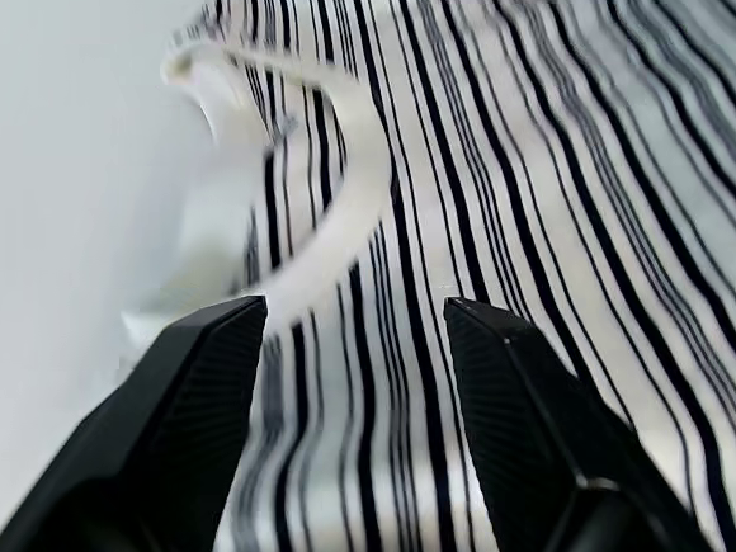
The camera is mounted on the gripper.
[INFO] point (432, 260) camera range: 14.0 cm.
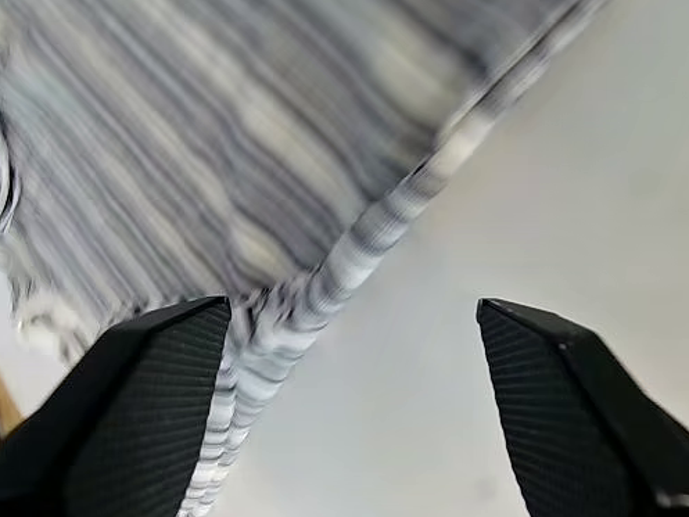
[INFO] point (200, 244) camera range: 17.6 cm.
